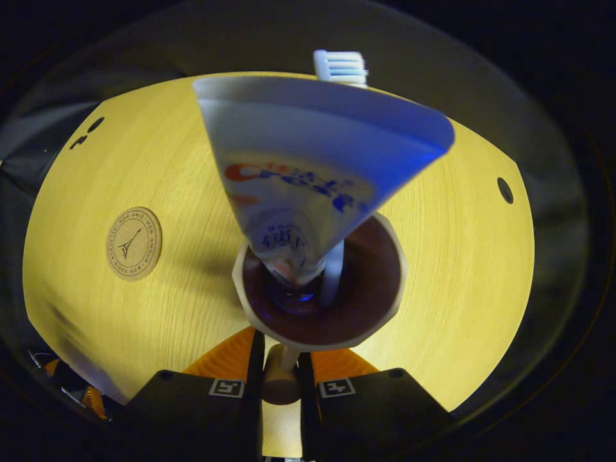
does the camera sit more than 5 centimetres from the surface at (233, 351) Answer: Yes.
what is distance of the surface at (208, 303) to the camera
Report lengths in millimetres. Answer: 166 millimetres.
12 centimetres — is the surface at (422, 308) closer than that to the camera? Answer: No.
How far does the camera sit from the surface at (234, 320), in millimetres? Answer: 165 millimetres.
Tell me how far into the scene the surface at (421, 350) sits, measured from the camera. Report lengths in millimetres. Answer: 171 millimetres.
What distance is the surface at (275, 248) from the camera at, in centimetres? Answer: 7.9 centimetres.
